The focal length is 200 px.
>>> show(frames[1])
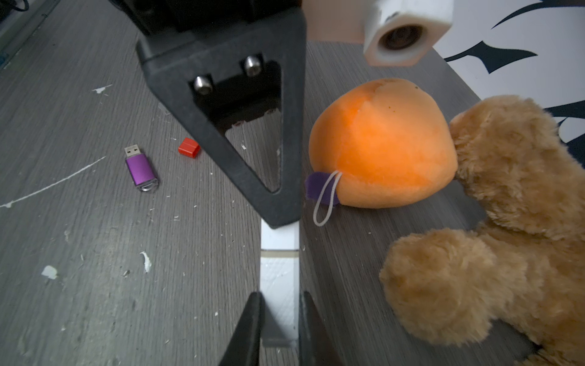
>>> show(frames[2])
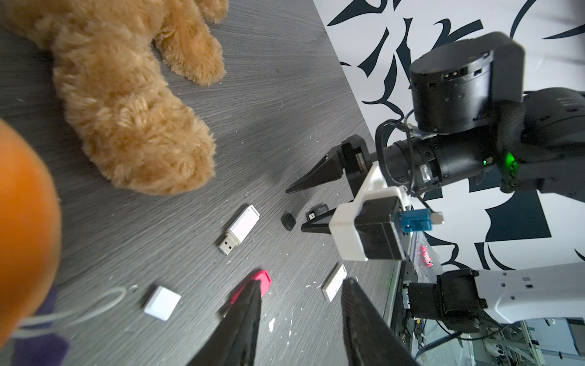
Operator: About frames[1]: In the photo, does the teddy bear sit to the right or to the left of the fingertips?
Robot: right
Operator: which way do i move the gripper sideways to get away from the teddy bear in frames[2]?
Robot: right
